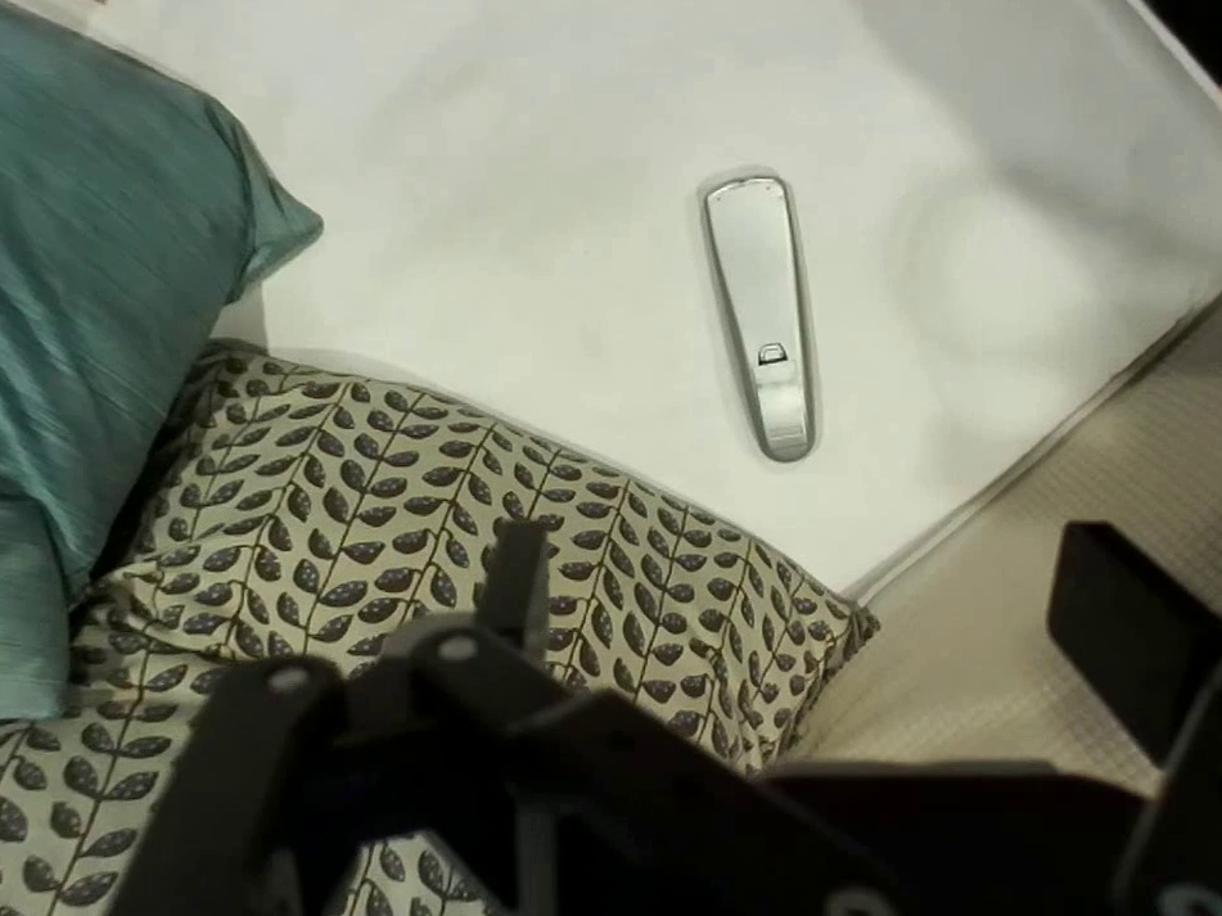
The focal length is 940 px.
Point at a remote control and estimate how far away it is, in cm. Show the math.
Location: (758, 298)
Endpoints: (741, 176), (793, 462)
Size in pixels = √((793 − 741)² + (462 − 176)²) = 291 px
Real size ≈ 16.7 cm
Depth = focal length × real size / size in pixels = 940 × 16.7 / 291 = 53.9 cm
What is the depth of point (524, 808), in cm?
9.6
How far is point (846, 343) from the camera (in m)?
0.552
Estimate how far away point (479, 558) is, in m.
0.499
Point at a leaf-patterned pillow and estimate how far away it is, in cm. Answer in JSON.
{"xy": [406, 545], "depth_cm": 49.3}
